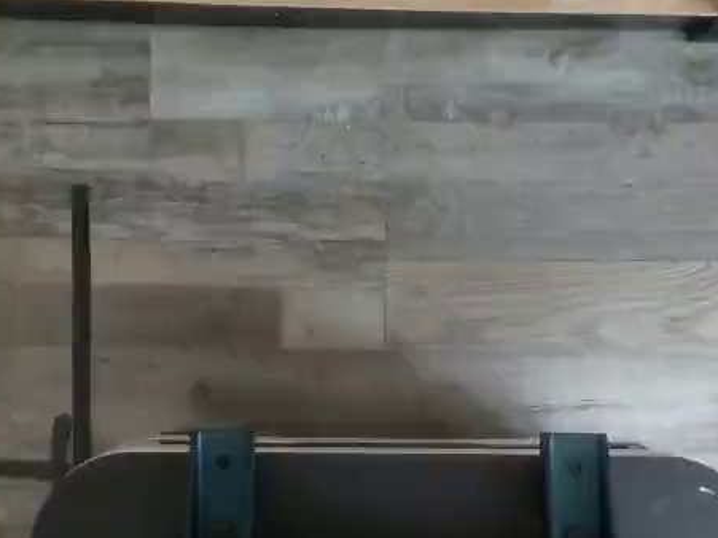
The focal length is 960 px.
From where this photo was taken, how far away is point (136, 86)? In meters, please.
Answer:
1.002 m
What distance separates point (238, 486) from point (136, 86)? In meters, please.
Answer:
0.523 m
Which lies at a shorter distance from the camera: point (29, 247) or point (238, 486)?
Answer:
point (238, 486)
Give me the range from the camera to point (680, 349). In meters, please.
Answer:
0.996 m
